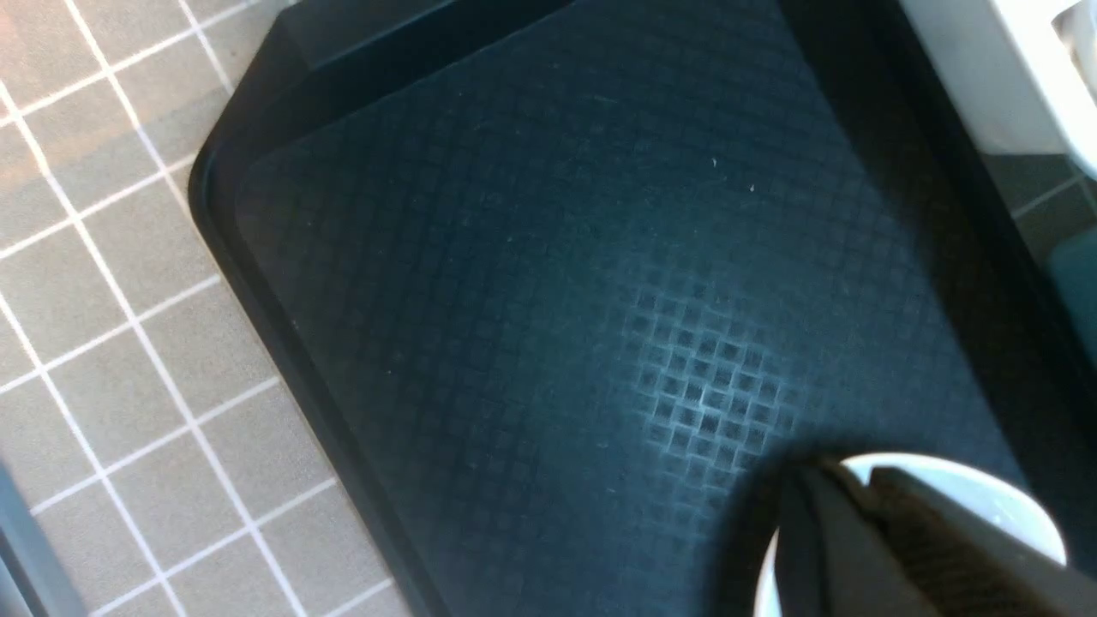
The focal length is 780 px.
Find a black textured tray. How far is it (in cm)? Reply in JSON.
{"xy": [622, 279], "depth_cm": 33.4}
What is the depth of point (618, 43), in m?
0.34
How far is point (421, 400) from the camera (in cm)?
32.4
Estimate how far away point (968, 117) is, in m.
0.33
